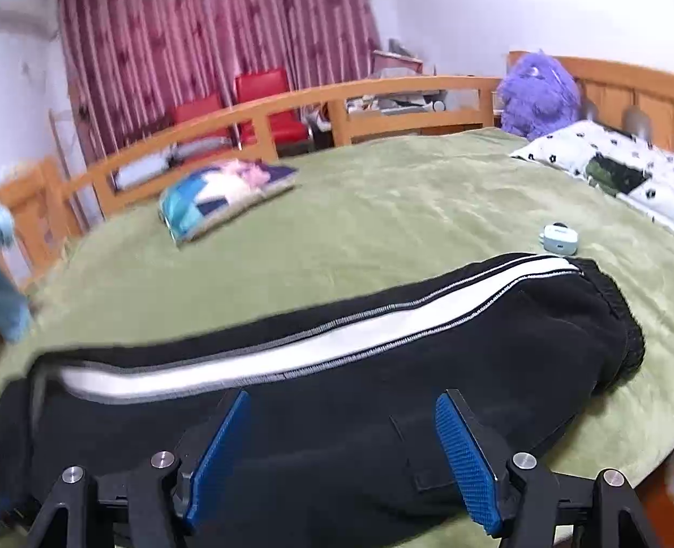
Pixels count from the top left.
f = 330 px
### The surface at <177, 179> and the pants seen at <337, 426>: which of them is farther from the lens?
The surface at <177, 179>.

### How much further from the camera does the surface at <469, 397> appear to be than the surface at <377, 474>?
Roughly 52 millimeters.

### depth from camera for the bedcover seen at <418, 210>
Roughly 627 millimeters.

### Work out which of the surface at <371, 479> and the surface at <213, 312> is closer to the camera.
The surface at <371, 479>.

